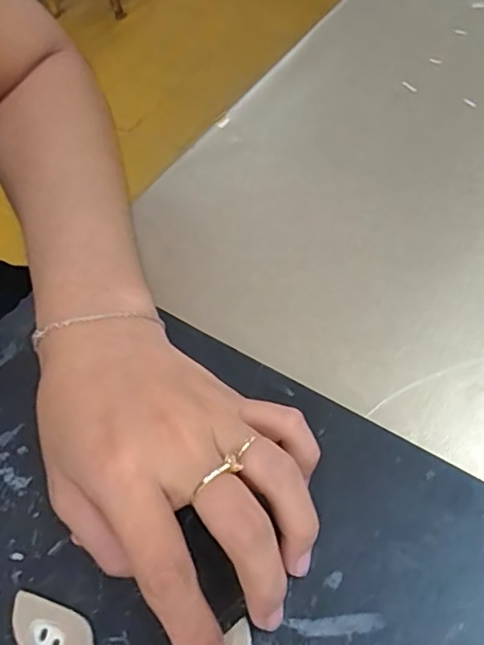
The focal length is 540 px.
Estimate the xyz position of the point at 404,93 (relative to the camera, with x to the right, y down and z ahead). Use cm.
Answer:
(13.2, -18.1, 41.0)

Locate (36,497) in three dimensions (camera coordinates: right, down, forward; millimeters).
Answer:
(-90, 81, 266)

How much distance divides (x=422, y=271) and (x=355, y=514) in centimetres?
15.6

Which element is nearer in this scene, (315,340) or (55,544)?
(55,544)

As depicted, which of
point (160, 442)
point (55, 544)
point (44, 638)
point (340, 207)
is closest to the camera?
point (160, 442)

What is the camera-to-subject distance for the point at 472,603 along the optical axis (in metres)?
0.196

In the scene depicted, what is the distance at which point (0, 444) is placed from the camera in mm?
285

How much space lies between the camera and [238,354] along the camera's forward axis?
0.283 metres

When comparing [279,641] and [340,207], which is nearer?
[279,641]

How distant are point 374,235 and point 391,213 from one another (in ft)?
0.071

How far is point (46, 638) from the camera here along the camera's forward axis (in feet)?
0.750

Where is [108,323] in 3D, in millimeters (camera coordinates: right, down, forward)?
(-55, 1, 249)

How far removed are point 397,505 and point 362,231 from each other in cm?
18.0

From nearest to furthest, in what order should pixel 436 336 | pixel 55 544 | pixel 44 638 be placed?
1. pixel 44 638
2. pixel 55 544
3. pixel 436 336

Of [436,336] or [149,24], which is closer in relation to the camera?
[436,336]

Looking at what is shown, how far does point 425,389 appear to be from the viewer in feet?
0.883

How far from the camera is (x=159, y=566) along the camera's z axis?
0.189 meters

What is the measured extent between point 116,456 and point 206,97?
1914mm

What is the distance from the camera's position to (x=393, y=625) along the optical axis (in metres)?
0.198

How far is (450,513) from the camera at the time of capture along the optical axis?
0.701 feet

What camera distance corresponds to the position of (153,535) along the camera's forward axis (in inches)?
7.52

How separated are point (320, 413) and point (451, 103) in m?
0.281

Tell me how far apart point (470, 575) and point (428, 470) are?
0.044 m
